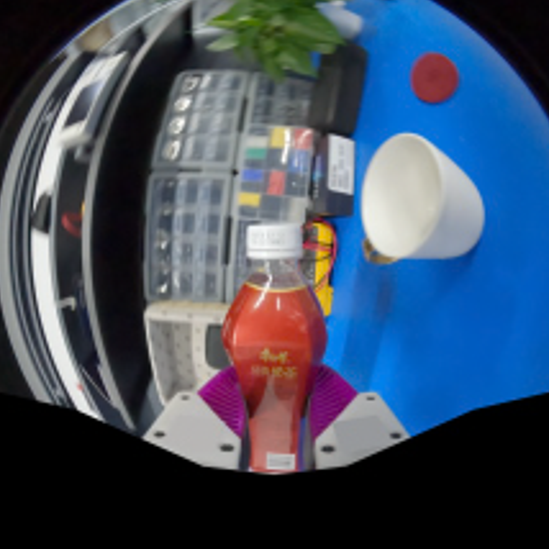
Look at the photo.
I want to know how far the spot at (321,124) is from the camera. Around 30.8 centimeters.
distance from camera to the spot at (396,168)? 14.8 centimeters or so.
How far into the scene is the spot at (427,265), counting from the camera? I'd say 19.2 centimeters.
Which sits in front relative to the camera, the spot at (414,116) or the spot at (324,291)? Pretty sure it's the spot at (414,116).
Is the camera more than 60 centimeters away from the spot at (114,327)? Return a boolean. False
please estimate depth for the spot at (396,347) About 22.9 centimeters from the camera.
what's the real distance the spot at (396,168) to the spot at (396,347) My estimate is 19.8 centimeters.
